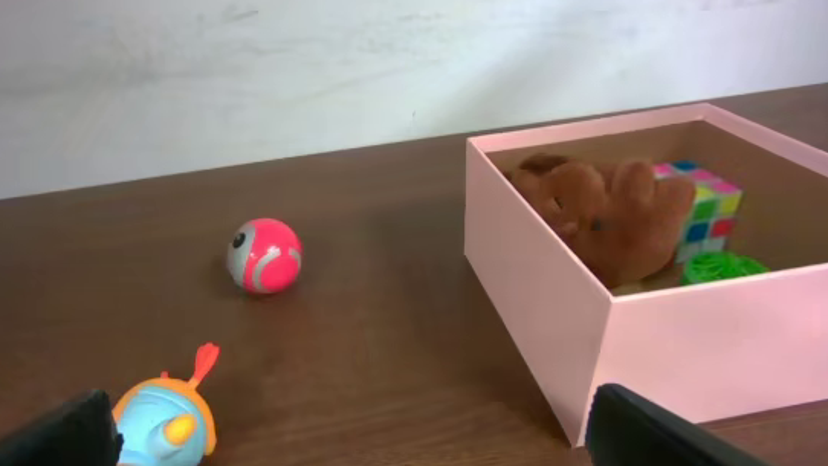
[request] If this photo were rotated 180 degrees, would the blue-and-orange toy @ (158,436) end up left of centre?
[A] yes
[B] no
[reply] B
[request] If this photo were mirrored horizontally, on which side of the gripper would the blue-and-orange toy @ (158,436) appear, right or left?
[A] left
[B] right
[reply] B
